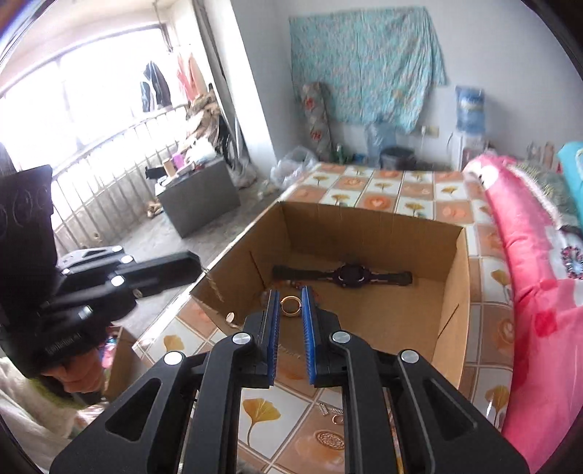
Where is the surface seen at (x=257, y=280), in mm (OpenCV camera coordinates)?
(-54, 66, 362)

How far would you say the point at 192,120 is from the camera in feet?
5.765

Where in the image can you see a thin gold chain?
(215,288)

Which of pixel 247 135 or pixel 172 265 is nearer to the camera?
pixel 172 265

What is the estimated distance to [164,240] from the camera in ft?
5.367

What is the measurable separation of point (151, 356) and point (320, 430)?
1.015 ft

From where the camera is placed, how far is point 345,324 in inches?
11.82

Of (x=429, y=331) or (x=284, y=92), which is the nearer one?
(x=429, y=331)

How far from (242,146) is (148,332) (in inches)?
71.68

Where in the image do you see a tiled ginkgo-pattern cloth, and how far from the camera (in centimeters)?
[383, 186], 58.4 centimeters

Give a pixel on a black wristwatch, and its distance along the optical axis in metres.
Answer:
(350, 274), 0.350 metres

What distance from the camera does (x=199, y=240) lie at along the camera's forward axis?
1.494 metres

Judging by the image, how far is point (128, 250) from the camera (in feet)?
5.527

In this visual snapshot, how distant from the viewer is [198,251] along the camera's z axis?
1397 millimetres

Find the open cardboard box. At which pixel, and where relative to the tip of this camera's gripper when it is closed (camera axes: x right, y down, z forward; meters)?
[452,292], offset (0.212, 0.031, 0.103)

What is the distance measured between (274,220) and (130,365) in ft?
3.590

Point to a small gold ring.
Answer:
(290, 305)

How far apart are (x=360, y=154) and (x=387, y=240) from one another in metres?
1.904

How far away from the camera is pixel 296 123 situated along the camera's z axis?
1.899 m

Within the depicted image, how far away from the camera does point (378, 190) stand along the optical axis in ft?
1.874

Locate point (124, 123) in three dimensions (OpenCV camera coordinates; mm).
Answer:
(-1760, -1246, 1641)

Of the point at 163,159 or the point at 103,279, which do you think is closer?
the point at 103,279
